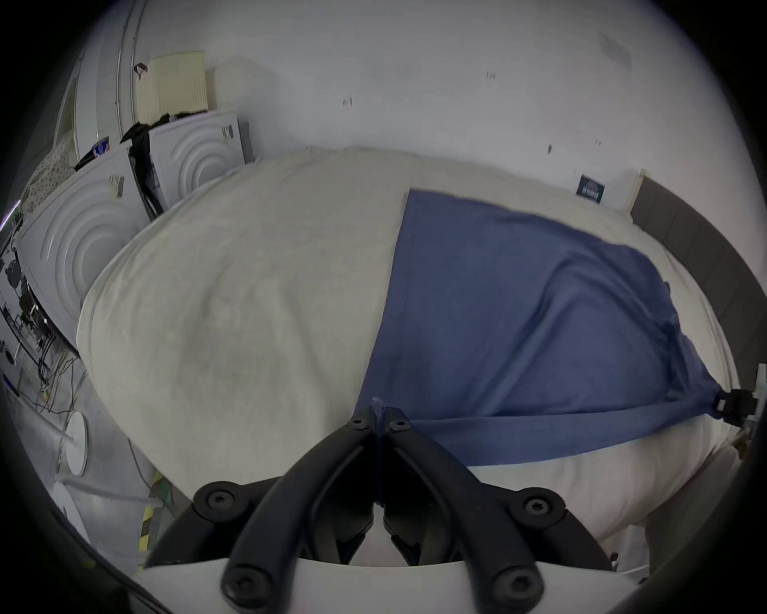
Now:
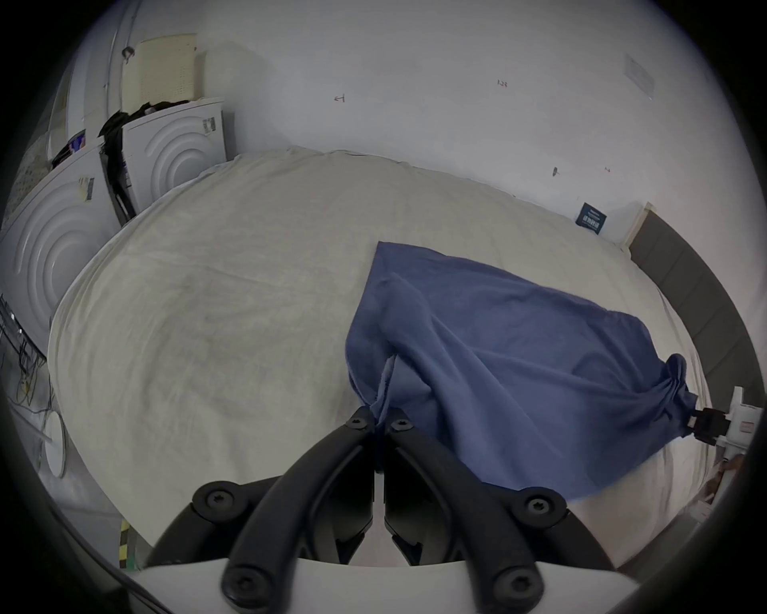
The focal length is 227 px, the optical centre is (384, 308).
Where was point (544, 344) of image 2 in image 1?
[549, 257]
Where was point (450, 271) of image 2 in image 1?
[463, 211]
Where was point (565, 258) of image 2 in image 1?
[564, 213]
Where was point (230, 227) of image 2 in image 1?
[274, 198]
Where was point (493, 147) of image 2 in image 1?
[491, 132]
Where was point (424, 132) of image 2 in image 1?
[427, 124]
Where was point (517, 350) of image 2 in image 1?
[526, 257]
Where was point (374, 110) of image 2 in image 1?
[380, 109]
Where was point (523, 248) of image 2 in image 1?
[524, 204]
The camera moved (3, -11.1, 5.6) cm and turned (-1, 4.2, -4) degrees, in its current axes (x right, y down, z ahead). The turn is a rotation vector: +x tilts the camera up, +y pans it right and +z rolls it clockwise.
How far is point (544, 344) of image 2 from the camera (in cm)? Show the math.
Same point in image 1: (549, 257)
Lens distortion: too large to triangulate
Estimated depth ≈ 23.9 cm
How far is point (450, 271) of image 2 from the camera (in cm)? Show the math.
Same point in image 1: (463, 211)
Lens distortion: too large to triangulate
Estimated depth ≈ 29.7 cm
